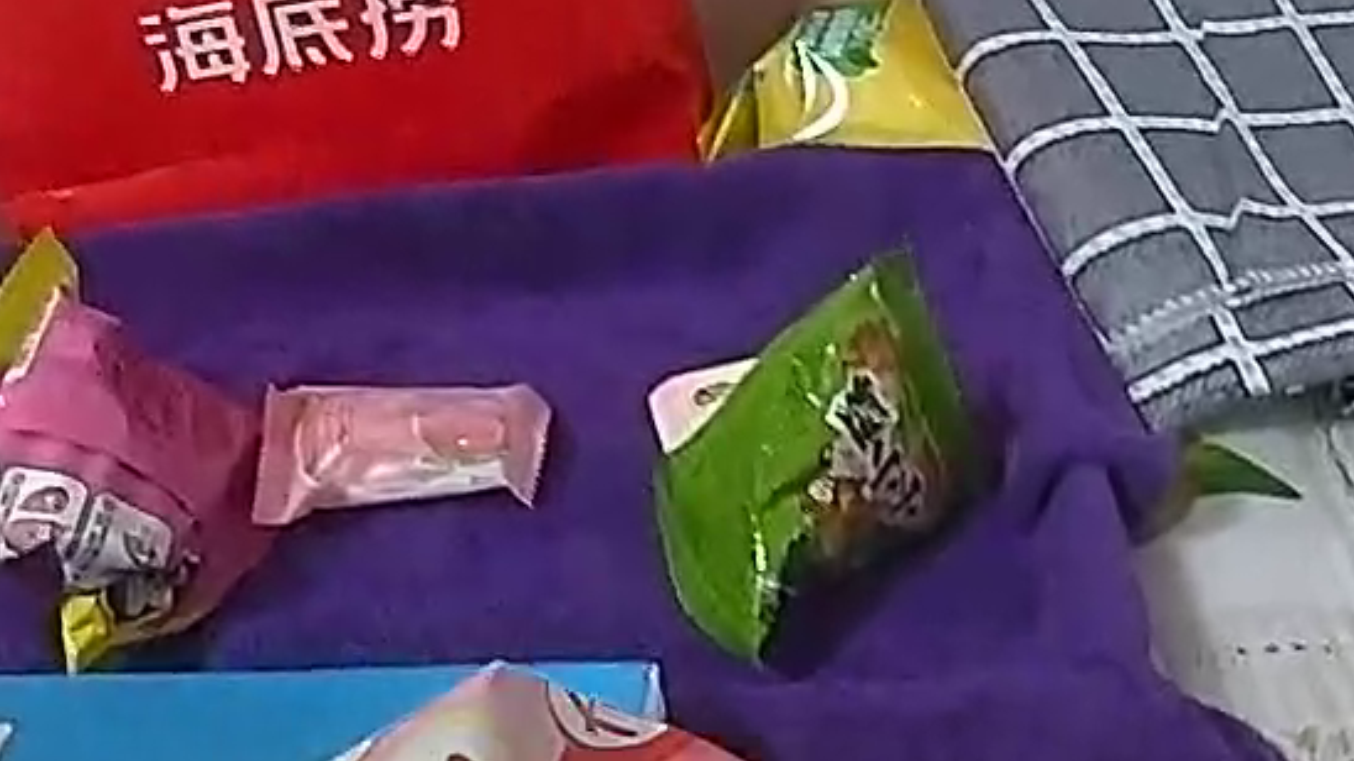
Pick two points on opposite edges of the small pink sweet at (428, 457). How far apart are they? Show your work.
Actual size ≈ 7.4 cm
Endpoints: (258, 457), (544, 457)
Size in pixels = 544 − 258 = 286 px
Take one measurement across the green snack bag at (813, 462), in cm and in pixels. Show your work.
Actual size ≈ 5.4 cm
Endpoints: (748, 359), (879, 565)
Size in pixels = √((879 − 748)² + (565 − 359)²) = 244 px
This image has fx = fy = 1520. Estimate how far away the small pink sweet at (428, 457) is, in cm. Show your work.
Depth = focal length × actual size ÷ size in pixels = 1520 × 7.4 ÷ 286 = 39.3 cm
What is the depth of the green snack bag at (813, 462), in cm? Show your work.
Depth = focal length × actual size ÷ size in pixels = 1520 × 5.4 ÷ 244 = 33.6 cm
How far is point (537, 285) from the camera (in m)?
0.439
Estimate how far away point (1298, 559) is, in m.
0.332
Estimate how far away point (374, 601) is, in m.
0.359
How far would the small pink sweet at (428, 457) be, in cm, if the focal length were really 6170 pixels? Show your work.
Depth = focal length × actual size ÷ size in pixels = 6170 × 7.4 ÷ 286 = 159.6 cm
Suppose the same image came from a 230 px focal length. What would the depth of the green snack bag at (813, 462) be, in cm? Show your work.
Depth = focal length × actual size ÷ size in pixels = 230 × 5.4 ÷ 244 = 5.1 cm
